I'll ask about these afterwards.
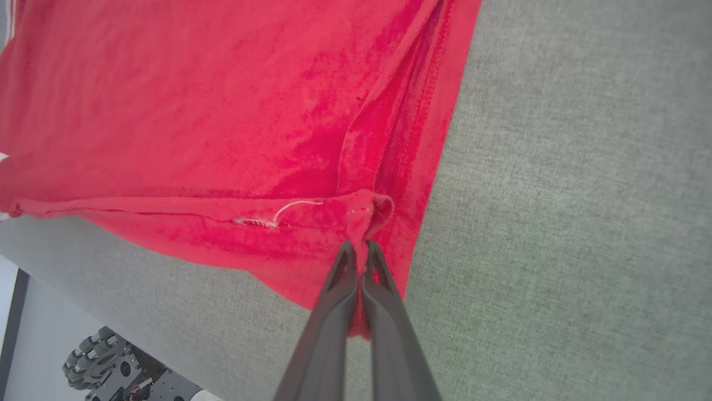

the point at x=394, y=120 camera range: 12.3 cm
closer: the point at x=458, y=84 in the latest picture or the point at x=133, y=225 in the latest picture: the point at x=458, y=84 in the latest picture
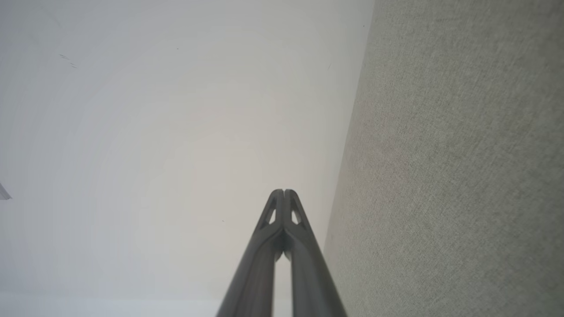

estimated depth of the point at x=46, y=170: 50.8 cm
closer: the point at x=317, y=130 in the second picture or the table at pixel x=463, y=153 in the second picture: the table at pixel x=463, y=153 in the second picture
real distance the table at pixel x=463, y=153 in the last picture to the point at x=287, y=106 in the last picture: 39.8 cm
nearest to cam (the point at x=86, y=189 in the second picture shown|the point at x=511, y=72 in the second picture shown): the point at x=511, y=72 in the second picture shown
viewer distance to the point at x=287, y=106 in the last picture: 50.9 cm
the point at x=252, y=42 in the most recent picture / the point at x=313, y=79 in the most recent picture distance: 15.4 cm
